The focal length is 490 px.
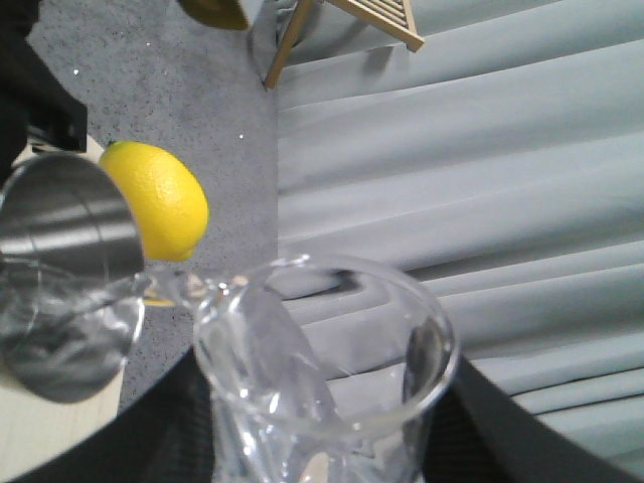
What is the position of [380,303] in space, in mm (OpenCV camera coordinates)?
(14, 18, 123)

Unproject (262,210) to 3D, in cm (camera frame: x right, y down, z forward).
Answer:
(-9.2, -2.9, 70.8)

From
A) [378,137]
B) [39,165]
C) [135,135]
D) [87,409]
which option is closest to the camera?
[39,165]

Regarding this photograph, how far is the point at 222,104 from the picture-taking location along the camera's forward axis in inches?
25.33

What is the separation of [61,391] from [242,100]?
0.667 meters

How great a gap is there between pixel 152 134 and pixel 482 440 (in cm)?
44.6

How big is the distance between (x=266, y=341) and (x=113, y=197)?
4.9 centimetres

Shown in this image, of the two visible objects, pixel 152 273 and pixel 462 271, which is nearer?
pixel 152 273

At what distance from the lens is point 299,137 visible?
84.5 cm

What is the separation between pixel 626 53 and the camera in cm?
71.0

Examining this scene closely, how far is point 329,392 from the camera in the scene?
0.359 ft

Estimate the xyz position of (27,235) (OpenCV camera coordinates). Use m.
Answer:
(-0.059, 0.001, 0.099)

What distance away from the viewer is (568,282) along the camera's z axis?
1.884ft

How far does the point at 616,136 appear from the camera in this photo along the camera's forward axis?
72.2 cm

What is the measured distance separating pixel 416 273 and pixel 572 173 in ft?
0.804

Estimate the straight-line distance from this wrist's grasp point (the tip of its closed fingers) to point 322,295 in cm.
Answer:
1.6

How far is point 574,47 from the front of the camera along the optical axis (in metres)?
0.755

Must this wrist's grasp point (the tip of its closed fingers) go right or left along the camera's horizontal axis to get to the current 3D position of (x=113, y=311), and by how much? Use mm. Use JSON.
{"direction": "left", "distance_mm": 48}

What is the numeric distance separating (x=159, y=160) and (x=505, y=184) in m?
0.526

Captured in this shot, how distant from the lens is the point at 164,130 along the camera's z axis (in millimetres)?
483

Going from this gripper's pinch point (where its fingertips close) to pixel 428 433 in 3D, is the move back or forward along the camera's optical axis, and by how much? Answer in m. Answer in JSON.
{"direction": "back", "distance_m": 0.019}

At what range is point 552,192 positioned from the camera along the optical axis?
2.115 ft

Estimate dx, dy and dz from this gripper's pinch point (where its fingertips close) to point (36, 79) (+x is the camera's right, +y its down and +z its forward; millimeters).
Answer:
(-89, -78, 35)

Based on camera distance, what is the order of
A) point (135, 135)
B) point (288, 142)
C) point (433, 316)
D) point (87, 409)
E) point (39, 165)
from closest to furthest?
1. point (39, 165)
2. point (433, 316)
3. point (87, 409)
4. point (135, 135)
5. point (288, 142)

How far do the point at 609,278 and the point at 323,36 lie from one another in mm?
677

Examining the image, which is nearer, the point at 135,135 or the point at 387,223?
the point at 135,135

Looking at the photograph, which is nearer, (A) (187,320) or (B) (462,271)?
(A) (187,320)
